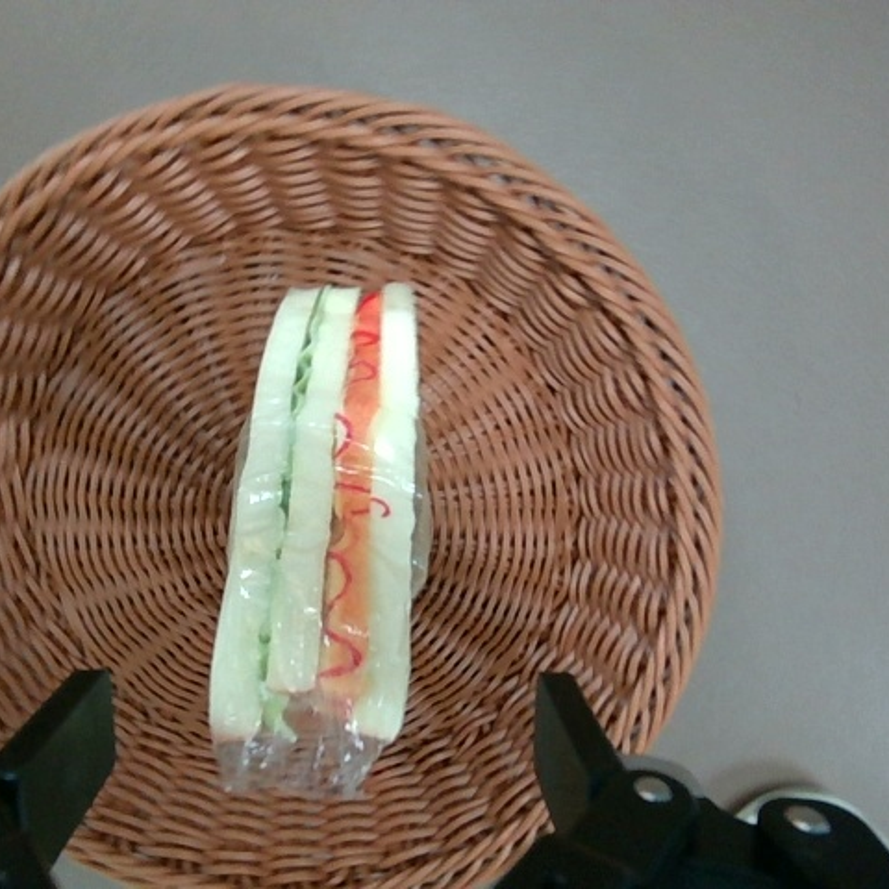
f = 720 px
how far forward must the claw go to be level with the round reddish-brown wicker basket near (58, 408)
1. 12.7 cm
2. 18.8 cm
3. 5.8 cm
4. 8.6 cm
1
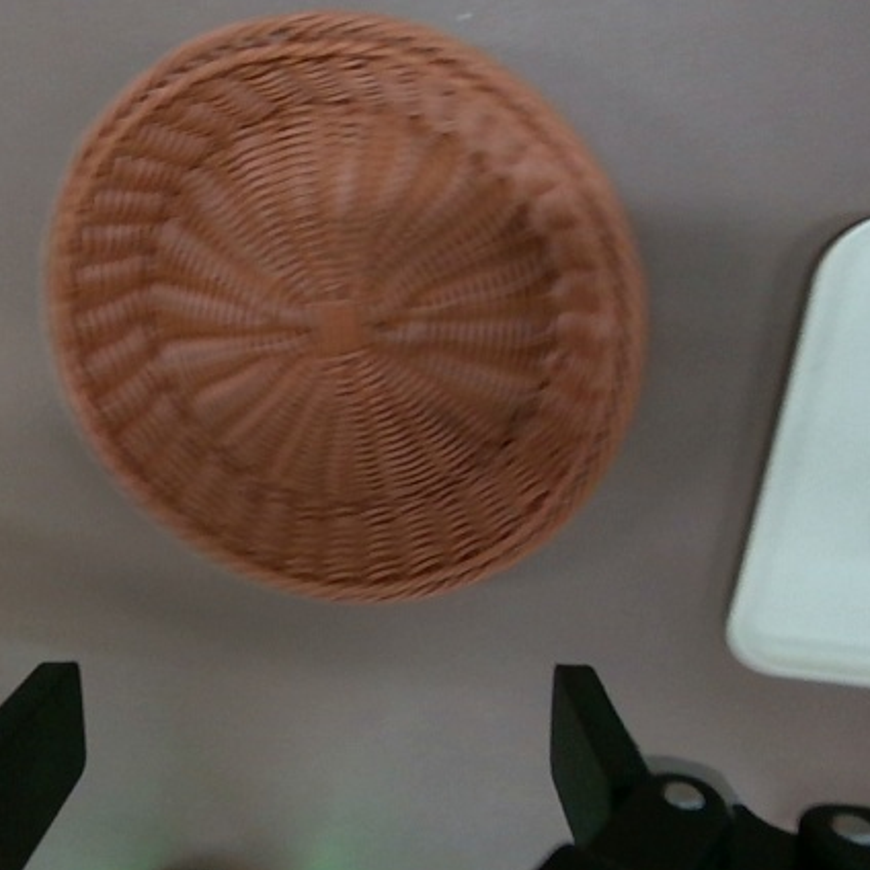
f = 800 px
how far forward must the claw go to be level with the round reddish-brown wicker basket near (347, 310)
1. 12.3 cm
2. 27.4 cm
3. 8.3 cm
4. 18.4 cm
2
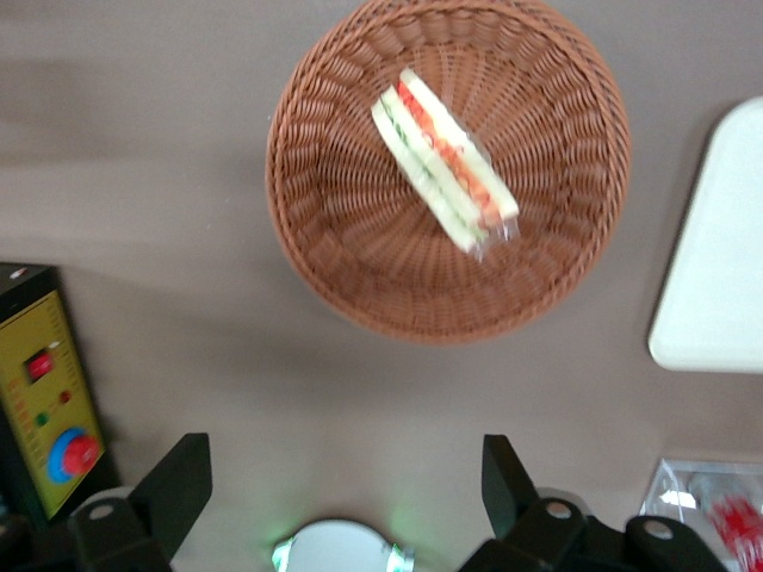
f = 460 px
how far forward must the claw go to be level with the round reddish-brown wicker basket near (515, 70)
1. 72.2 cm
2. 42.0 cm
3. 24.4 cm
3
